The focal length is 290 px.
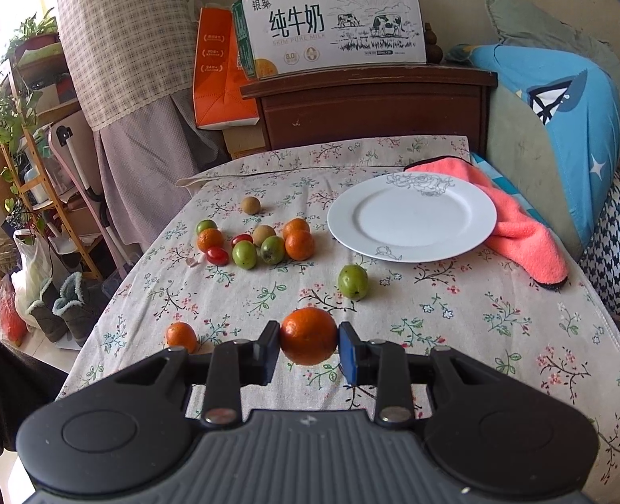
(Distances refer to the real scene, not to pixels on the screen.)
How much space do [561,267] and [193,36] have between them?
0.878 meters

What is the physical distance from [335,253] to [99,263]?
35.79 inches

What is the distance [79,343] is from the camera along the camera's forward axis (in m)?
0.646

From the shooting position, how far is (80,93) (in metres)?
0.528

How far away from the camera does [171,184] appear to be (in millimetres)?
693

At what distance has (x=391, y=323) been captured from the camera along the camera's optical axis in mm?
234

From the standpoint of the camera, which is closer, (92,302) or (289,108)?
(289,108)

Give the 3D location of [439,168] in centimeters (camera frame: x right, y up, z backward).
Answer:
(19.2, 12.4, -40.2)

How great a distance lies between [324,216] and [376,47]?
37.5 cm

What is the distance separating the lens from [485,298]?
0.235 metres

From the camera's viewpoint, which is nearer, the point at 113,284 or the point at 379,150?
the point at 379,150

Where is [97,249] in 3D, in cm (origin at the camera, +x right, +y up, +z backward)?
(-72.8, 1.2, -83.4)

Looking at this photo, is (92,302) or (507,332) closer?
(507,332)

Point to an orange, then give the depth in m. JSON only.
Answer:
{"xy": [309, 335], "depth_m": 0.128}

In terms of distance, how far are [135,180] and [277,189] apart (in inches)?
17.64

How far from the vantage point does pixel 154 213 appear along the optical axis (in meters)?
0.713

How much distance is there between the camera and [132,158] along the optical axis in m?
0.631

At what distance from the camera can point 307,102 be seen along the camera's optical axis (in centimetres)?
51.5
